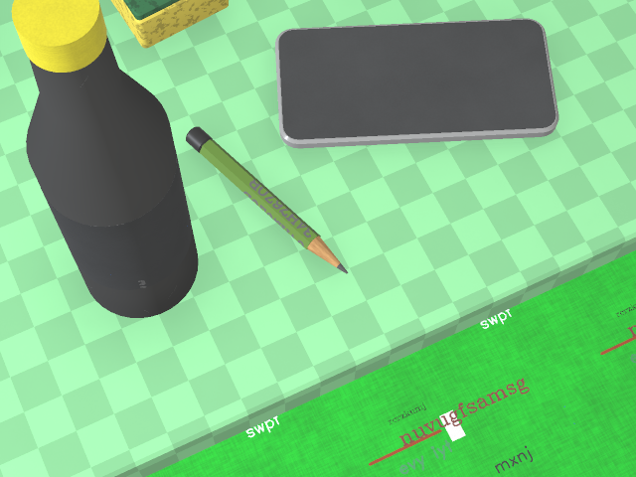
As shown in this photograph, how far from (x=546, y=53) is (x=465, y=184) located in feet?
0.30

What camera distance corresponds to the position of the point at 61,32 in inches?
15.84

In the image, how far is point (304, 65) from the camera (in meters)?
0.66

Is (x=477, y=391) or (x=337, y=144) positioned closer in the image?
(x=337, y=144)

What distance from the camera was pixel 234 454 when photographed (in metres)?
1.43

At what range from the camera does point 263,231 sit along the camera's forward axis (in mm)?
626

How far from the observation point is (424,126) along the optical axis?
643 mm

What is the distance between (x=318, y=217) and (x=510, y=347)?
0.90m

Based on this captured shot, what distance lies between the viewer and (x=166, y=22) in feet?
2.16

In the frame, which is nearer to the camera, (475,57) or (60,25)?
(60,25)

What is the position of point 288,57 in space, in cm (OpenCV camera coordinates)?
(-1.6, -10.1, 66.0)

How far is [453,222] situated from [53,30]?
28.6cm

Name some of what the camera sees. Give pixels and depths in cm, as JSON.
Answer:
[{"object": "pencil", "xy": [260, 195], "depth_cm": 62.3}, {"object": "bottle", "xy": [105, 162], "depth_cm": 46.5}]

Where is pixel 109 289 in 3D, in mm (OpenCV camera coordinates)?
(-101, 25, 572)

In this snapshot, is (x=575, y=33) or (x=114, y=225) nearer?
(x=114, y=225)

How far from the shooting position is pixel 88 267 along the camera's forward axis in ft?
1.82

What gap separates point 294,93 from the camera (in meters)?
0.65

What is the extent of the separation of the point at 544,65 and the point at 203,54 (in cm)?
19.1
